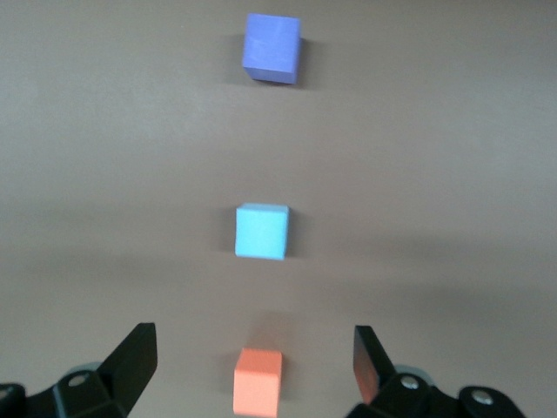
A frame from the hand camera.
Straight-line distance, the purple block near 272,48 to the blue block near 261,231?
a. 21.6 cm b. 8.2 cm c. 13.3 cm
a. 21.6 cm
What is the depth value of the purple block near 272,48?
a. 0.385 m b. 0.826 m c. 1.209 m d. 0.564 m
a. 0.385 m
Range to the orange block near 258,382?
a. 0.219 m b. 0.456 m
b. 0.456 m
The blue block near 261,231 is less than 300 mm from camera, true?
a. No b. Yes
a. No
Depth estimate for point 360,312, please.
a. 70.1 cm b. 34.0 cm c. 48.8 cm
c. 48.8 cm
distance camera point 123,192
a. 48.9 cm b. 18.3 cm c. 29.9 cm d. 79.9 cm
a. 48.9 cm
